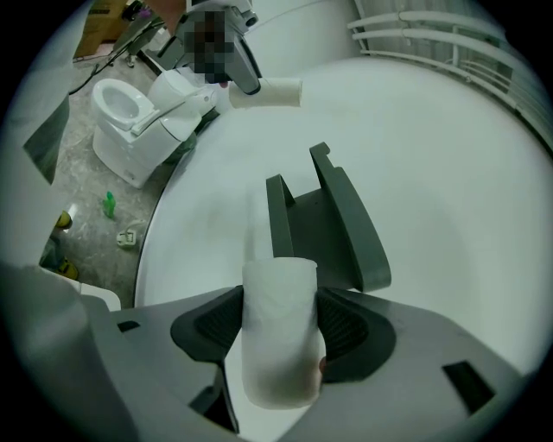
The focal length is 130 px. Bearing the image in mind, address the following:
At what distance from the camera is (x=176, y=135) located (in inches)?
18.19

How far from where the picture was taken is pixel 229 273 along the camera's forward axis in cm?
24.1

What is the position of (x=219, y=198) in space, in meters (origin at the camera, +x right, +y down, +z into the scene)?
(-0.180, -0.071, 0.373)

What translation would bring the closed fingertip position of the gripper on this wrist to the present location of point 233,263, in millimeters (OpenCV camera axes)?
(-82, 32, 140)

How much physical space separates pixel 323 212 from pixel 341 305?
156mm

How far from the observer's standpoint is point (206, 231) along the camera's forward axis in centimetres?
33.2

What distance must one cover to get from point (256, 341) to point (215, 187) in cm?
44.1

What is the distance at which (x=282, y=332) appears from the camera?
7.4 centimetres

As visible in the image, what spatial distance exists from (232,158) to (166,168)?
880 millimetres

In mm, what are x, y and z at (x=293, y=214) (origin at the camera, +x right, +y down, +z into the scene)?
(27, -12, 231)

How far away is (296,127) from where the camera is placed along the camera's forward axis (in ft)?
1.23

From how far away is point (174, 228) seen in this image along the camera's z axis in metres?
0.45

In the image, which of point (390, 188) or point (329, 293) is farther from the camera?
point (390, 188)

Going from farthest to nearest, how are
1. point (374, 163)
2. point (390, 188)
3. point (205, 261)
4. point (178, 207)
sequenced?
1. point (178, 207)
2. point (205, 261)
3. point (374, 163)
4. point (390, 188)

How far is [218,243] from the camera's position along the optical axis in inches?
11.50

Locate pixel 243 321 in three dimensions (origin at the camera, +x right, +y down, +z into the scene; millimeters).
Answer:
(-29, 84, 91)

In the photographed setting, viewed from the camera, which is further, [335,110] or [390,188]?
[335,110]

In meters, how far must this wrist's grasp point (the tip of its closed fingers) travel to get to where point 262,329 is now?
0.04

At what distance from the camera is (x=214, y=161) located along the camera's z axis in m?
0.54

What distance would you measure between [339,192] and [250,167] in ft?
1.08

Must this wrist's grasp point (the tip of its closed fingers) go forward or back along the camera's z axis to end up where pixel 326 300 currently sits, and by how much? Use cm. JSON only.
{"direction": "back", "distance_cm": 2.0}

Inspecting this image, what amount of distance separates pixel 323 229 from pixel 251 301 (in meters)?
0.14

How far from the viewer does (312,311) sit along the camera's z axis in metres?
0.09

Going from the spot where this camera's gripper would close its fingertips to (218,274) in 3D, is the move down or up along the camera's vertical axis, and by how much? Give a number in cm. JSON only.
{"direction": "down", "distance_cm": 6.0}

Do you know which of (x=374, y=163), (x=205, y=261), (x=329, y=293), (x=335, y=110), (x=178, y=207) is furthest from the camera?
(x=178, y=207)

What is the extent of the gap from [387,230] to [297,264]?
153 mm

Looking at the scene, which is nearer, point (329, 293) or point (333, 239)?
point (329, 293)
